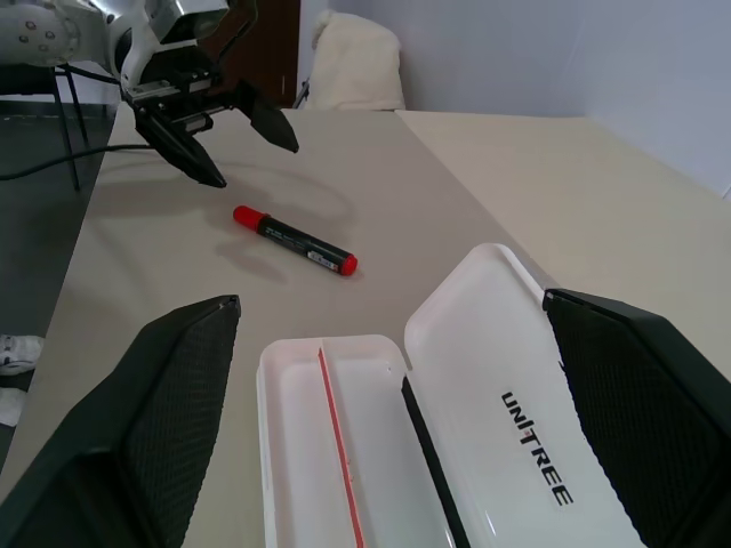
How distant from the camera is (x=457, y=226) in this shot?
1.448 ft

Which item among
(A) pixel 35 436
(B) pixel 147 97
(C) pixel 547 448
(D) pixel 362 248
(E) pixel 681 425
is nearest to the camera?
(E) pixel 681 425

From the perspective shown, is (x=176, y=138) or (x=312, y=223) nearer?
(x=176, y=138)

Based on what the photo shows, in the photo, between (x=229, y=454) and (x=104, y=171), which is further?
(x=104, y=171)

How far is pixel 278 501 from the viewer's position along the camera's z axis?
0.210 meters

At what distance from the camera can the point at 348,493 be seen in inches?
8.57

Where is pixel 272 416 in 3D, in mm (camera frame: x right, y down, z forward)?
(-47, 77, 241)

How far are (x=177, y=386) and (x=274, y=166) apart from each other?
44.3cm

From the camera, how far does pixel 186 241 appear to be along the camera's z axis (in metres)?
0.362

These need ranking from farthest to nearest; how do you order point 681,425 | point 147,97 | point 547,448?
point 147,97 → point 547,448 → point 681,425

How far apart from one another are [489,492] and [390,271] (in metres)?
0.197

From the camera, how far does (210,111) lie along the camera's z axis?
339 mm

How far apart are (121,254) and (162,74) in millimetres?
135

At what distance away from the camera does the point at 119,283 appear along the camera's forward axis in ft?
1.038

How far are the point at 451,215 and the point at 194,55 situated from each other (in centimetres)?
27.1

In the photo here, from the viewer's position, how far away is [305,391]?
0.263 metres

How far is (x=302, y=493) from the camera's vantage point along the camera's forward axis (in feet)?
0.711

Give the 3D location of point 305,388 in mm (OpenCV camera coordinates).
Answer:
(-32, 68, 264)

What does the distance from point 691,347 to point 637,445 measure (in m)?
0.017

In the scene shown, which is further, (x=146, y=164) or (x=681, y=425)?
(x=146, y=164)

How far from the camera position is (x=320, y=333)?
0.304m

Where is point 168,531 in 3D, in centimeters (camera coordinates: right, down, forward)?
(-2.7, 3.7, 6.4)

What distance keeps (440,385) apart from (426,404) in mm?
13
